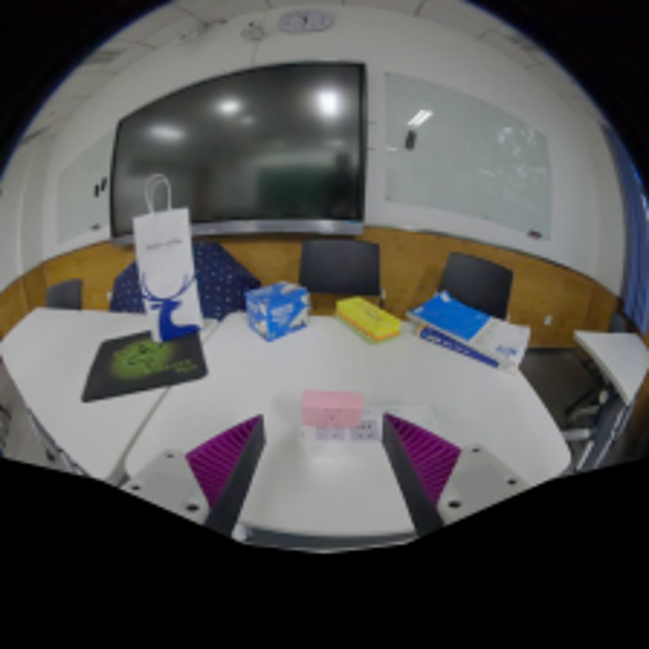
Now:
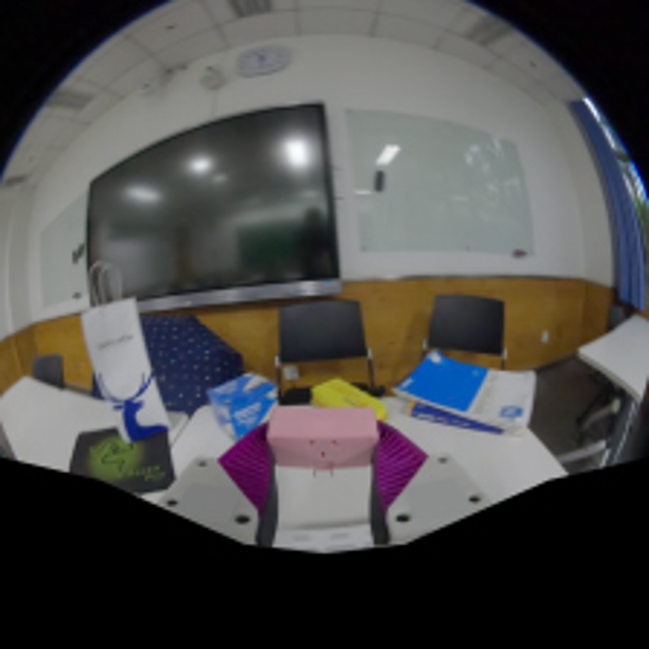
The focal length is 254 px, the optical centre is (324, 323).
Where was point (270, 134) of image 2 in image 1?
[307, 86]
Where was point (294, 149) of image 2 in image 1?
[329, 101]
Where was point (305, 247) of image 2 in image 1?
[333, 189]
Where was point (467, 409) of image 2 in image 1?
[469, 340]
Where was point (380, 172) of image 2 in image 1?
[412, 132]
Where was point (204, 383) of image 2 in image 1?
[224, 305]
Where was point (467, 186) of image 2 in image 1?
[494, 161]
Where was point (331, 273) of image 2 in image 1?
[355, 216]
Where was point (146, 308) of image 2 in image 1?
hidden
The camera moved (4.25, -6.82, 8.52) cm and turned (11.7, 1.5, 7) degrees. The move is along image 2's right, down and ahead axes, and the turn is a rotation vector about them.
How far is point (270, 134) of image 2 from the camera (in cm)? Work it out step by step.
Same point in image 1: (307, 86)
Lens distortion: too large to triangulate
Depth ≈ 110.5 cm
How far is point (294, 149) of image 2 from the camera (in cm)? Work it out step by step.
Same point in image 1: (329, 101)
Lens distortion: too large to triangulate
Depth ≈ 114.2 cm
